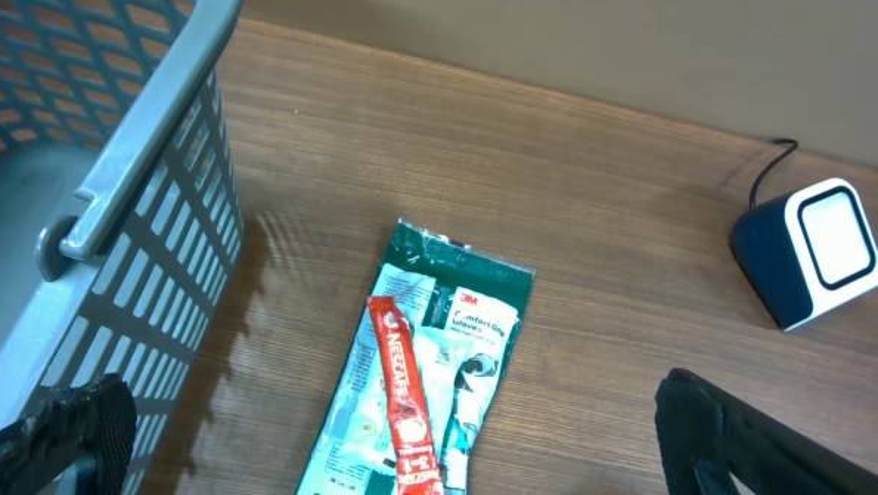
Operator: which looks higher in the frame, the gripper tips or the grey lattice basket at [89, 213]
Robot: The grey lattice basket at [89, 213]
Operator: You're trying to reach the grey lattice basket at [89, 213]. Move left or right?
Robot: Left
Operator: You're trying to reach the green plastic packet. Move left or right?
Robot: Right
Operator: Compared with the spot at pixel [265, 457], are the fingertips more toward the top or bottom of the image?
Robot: Top
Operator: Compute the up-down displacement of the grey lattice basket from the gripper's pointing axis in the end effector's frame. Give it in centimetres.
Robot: Up by 1.1cm
